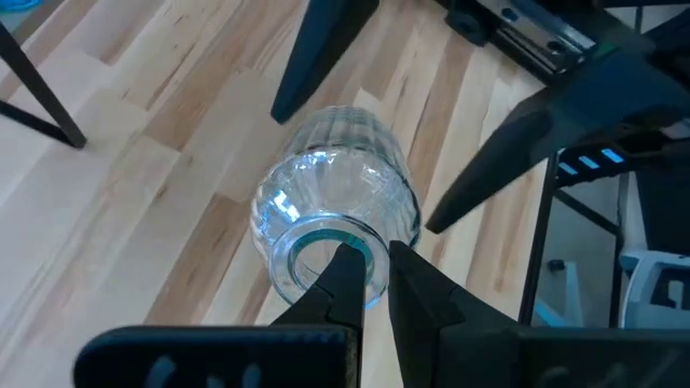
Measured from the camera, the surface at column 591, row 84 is 10.3 cm away.
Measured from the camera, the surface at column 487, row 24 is 13.9 cm away.
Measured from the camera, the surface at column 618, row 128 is 11.3 cm away.
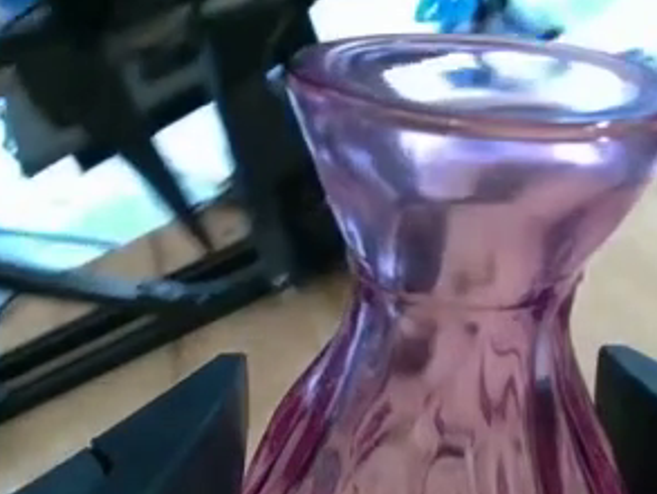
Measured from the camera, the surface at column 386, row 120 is 7.6 cm away.
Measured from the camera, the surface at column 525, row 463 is 8.7 cm away.
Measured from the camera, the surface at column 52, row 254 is 70.1 cm away.
